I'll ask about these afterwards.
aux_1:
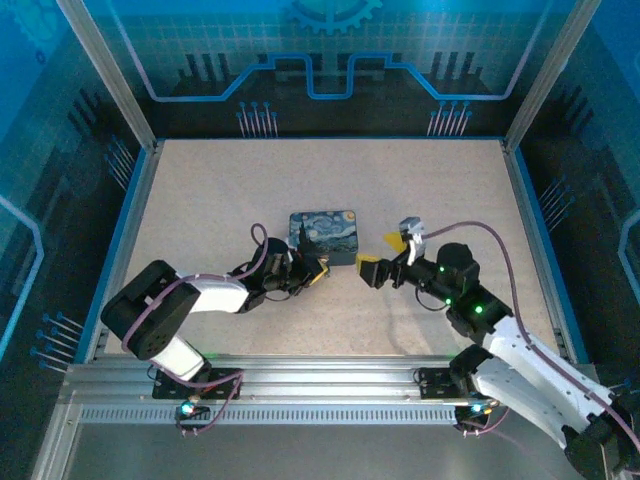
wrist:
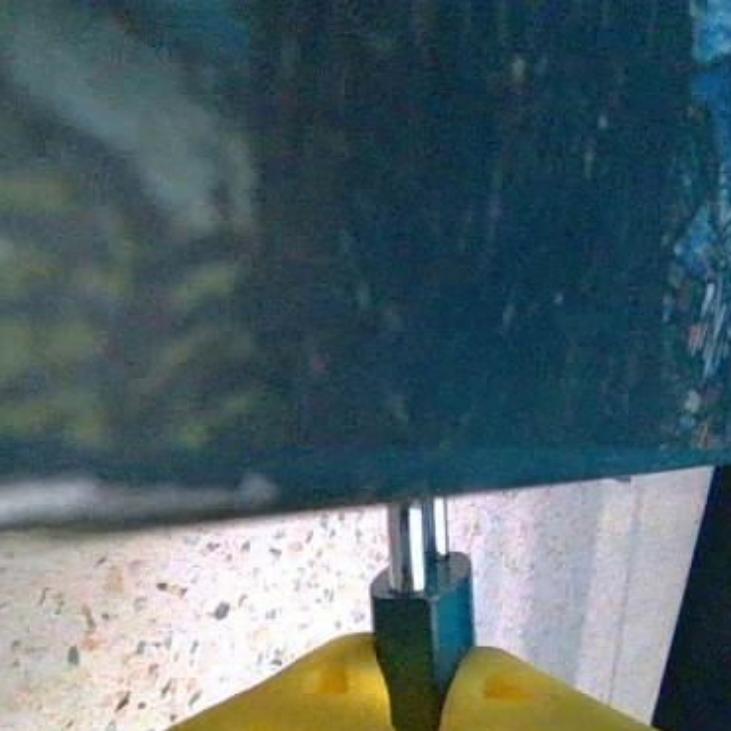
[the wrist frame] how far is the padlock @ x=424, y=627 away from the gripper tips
The straight-line distance between the gripper tips and the padlock @ x=424, y=627 is 1.4 centimeters.

